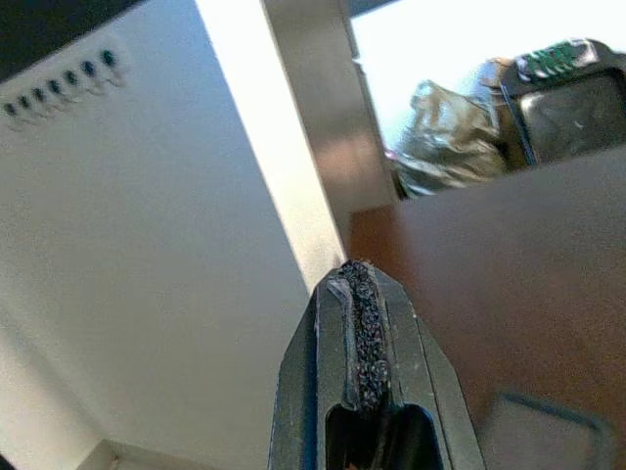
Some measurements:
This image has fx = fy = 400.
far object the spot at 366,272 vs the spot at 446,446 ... The spot at 366,272.
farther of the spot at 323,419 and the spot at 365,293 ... The spot at 365,293.
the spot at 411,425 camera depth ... 2.6 inches.
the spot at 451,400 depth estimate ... 2.7 inches.
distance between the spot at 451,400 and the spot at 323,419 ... 0.9 inches.
